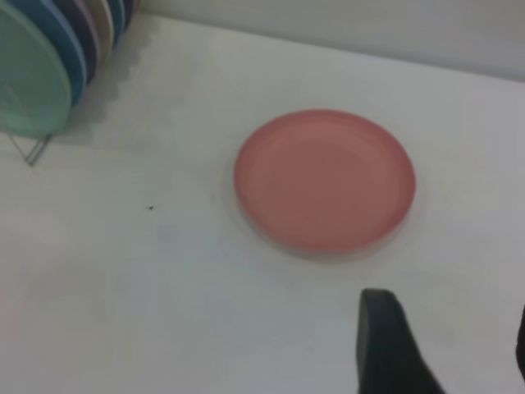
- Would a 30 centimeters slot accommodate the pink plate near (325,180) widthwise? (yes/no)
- yes
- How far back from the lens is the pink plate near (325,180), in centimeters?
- The distance between the lens and the pink plate near (325,180) is 57.1 centimeters.
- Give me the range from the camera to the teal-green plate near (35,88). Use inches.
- In camera coordinates, the teal-green plate near (35,88) has a depth of 22.5 inches.
